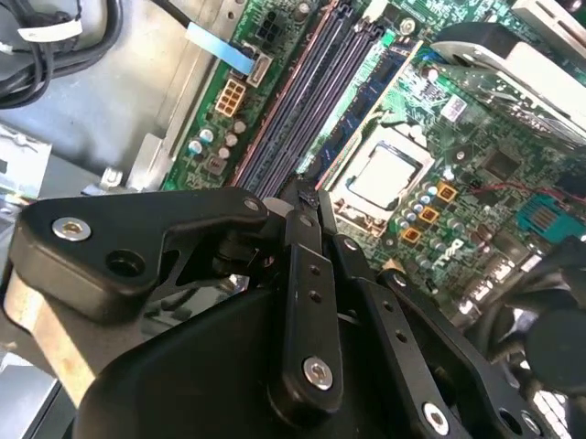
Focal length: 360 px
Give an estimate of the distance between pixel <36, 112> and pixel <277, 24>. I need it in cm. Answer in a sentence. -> Measured point to point, pixel <36, 112> and pixel <277, 24> are 15.7 cm apart.
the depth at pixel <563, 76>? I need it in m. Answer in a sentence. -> Measured from the camera, pixel <563, 76> is 0.144 m away.
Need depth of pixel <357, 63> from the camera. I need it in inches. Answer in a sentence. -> From where the picture was taken, pixel <357, 63> is about 7.8 in away.
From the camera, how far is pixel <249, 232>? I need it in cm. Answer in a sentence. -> From where the picture was taken, pixel <249, 232> is about 10.7 cm away.
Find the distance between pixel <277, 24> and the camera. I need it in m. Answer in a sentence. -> From the lens, pixel <277, 24> is about 0.188 m away.
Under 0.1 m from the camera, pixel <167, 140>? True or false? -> False.
